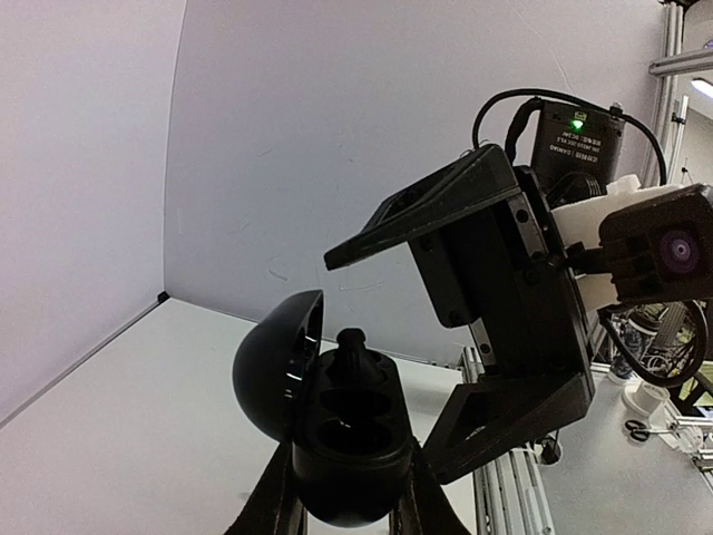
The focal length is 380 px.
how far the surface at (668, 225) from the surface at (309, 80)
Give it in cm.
~70.9 centimetres

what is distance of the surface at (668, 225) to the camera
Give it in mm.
~94 millimetres

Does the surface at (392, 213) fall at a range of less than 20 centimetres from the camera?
Yep

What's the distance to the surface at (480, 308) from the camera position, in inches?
~6.8 inches

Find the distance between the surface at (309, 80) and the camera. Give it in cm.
~68.9 centimetres

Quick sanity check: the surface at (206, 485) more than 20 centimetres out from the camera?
Yep

